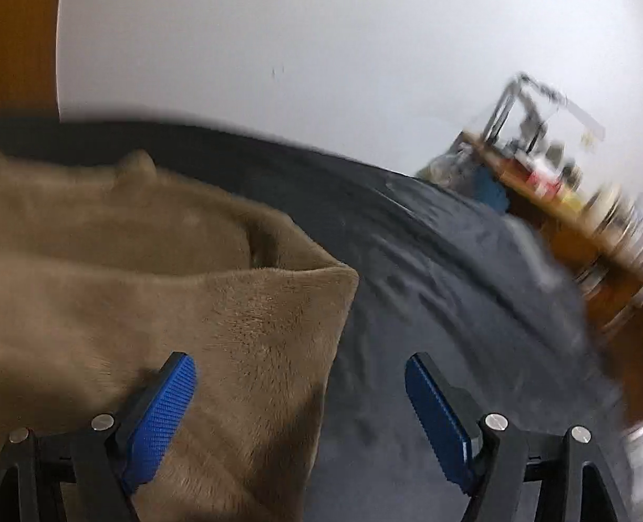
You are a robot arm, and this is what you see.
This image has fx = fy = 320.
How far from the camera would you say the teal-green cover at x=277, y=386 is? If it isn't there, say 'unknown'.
unknown

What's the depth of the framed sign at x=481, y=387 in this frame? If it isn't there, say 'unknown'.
unknown

Point to a dark cover, then give the depth in centimetres. If it isn't there, say 'unknown'.
x=426, y=277, 28.9 centimeters

